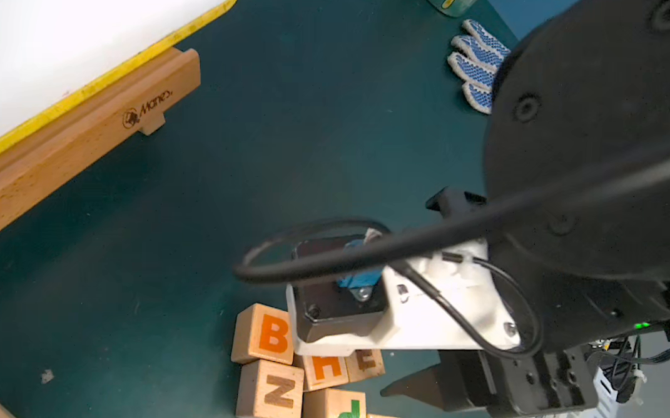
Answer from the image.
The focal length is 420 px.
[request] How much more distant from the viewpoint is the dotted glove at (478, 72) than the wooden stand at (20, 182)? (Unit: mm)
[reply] By about 330 mm.
